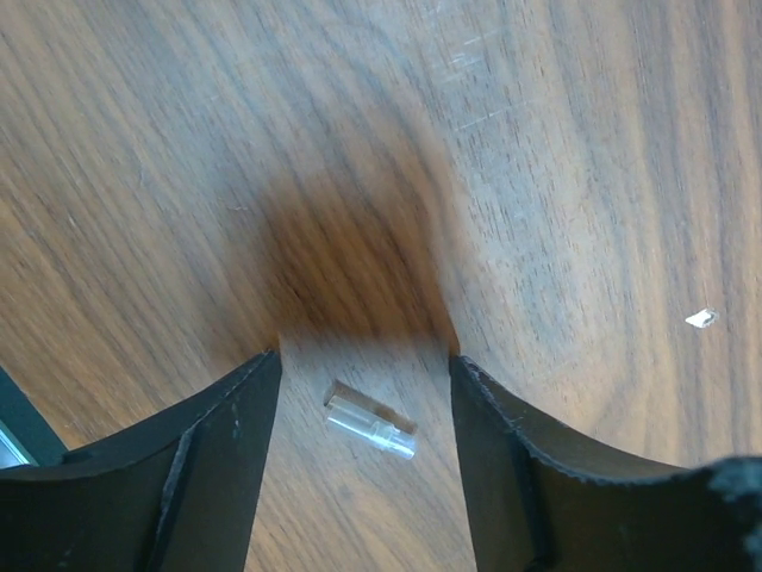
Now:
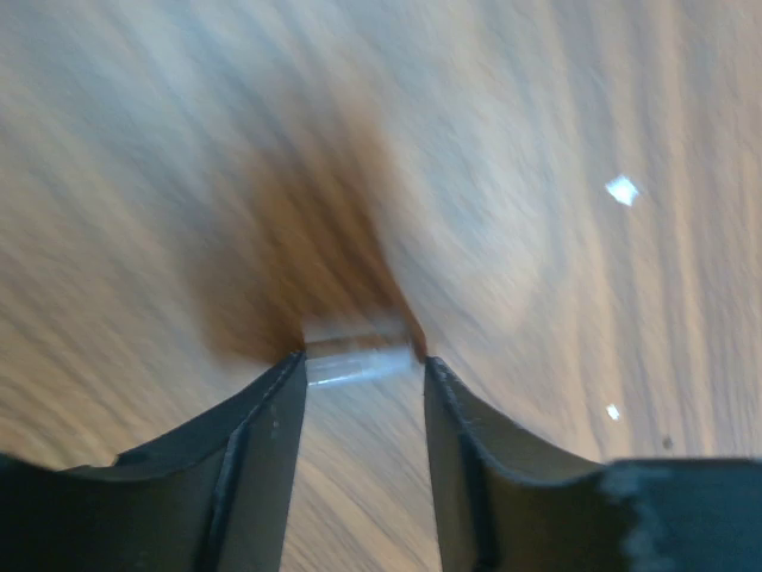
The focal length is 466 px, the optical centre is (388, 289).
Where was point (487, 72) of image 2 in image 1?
[585, 211]
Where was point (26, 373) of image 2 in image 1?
hidden
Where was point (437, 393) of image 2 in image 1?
on the gripper
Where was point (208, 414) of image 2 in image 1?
on the gripper
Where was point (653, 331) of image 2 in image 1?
[717, 446]
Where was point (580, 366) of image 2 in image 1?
hidden
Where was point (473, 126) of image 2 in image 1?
[567, 255]
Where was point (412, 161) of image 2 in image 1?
[510, 279]
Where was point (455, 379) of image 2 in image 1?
on the gripper
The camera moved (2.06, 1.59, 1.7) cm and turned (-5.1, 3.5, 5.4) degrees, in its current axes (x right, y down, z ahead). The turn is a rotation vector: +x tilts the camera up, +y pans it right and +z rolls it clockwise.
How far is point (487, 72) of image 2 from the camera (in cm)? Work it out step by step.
In image 1: (585, 211)
Lens distortion: small
With the camera's turn undone = (585, 211) rotated by (5.1, -3.5, -5.4) degrees = (546, 153)
Parallax in y = 153 - 72 = 81 px
Pixels from centre = 153 - 289 = -136 px
Depth = (focal length * move down - pixels from centre * move ahead) / parallax = (466 * 1.59 - (-136) * 1.7) / 81 = (740.94 - (-231.2)) / 81 = 972.14 / 81 = 12.0 cm
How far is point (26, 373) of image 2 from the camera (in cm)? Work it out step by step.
In image 1: hidden, so can't triangulate
Depth by eye ≈ 14.0 cm
